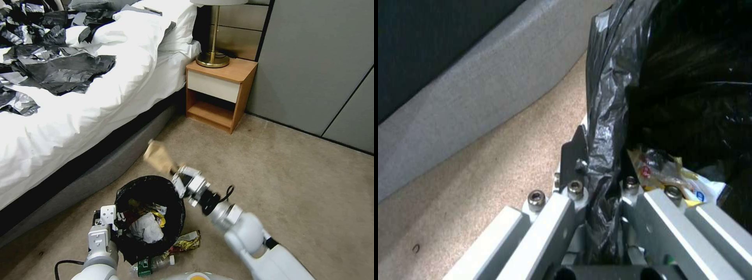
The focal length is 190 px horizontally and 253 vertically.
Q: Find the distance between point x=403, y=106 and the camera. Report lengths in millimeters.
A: 337
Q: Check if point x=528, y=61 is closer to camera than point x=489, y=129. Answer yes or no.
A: yes
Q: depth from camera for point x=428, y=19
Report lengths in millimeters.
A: 290
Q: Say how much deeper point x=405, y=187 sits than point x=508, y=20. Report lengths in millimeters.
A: 124
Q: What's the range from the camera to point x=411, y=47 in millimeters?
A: 293
